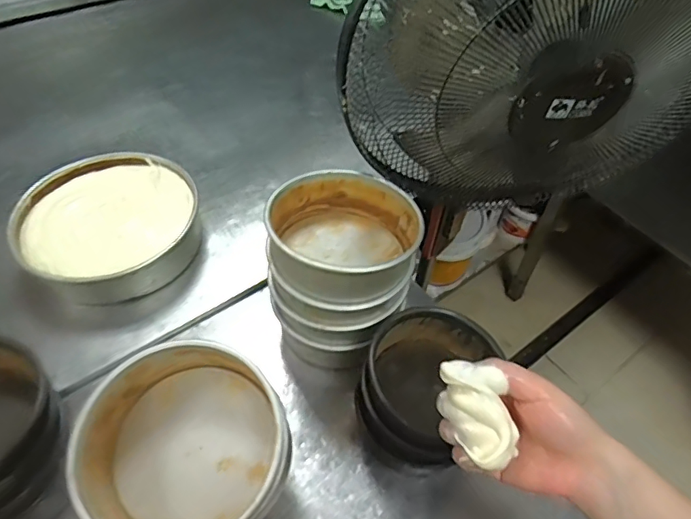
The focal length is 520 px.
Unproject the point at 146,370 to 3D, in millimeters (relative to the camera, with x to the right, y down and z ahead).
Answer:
(-201, 113, 534)

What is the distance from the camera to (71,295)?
2.571ft

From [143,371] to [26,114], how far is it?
83.1 centimetres

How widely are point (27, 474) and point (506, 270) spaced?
5.585ft

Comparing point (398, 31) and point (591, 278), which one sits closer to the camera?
point (398, 31)

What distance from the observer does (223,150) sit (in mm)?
998

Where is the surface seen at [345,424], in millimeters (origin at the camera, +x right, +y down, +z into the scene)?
(1, 222, 692)

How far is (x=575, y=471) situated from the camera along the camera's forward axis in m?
0.350

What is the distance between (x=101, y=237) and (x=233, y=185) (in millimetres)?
248

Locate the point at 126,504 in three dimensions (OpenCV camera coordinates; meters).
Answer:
(-0.215, 0.241, 0.520)

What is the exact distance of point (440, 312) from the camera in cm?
63.8

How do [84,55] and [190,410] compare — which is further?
[84,55]

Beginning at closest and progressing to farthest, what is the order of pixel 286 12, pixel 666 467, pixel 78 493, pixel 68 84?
pixel 78 493, pixel 68 84, pixel 286 12, pixel 666 467

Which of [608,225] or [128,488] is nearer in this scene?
[128,488]

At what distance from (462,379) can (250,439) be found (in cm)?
27.6

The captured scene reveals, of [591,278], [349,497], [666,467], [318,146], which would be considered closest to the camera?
[349,497]

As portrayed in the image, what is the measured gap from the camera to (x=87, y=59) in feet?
4.010

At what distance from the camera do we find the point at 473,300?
66.57 inches

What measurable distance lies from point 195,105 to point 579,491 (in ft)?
3.169

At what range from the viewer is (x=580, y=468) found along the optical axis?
13.76 inches

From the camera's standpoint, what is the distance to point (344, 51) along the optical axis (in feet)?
1.762

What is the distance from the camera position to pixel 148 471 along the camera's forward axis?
53.5cm

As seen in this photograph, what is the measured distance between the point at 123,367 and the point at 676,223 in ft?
4.178
